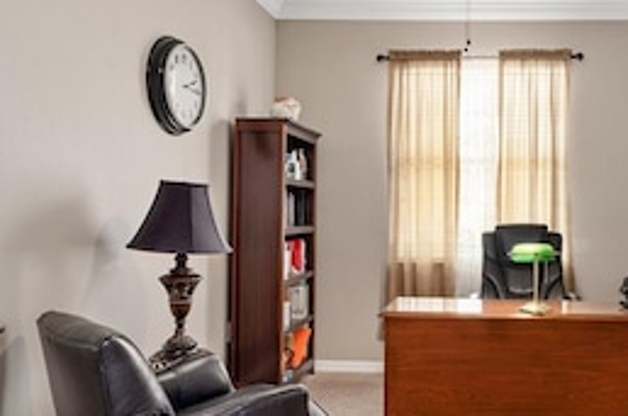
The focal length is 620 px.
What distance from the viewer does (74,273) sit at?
9.18ft

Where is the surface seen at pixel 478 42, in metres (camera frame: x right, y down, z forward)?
(1.29, -1.27, 4.64)

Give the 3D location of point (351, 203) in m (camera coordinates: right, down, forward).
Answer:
(0.34, -0.04, 4.92)

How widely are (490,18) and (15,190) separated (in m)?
3.44

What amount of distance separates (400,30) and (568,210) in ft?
6.23

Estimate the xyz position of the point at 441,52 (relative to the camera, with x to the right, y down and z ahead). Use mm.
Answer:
(1002, -1186, 4657)

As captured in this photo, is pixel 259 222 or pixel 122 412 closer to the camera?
pixel 122 412

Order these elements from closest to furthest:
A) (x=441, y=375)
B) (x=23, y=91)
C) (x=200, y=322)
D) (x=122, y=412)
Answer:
1. (x=122, y=412)
2. (x=23, y=91)
3. (x=441, y=375)
4. (x=200, y=322)

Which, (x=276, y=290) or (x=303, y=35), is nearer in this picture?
(x=276, y=290)

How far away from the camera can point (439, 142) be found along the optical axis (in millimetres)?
4701

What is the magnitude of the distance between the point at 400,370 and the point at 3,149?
1.88 metres

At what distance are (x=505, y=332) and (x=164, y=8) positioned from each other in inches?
93.5

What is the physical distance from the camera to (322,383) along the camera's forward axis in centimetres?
460

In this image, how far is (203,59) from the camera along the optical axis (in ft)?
12.7

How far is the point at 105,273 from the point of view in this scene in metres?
3.00

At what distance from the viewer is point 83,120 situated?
284 cm

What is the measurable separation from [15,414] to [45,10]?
4.76ft

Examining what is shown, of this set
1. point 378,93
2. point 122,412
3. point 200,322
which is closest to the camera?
point 122,412

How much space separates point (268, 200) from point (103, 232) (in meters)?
1.35

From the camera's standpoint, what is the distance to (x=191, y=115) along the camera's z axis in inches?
145

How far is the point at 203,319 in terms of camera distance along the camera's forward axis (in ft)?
12.8

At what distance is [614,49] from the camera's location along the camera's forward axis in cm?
435

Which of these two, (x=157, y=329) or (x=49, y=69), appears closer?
(x=49, y=69)
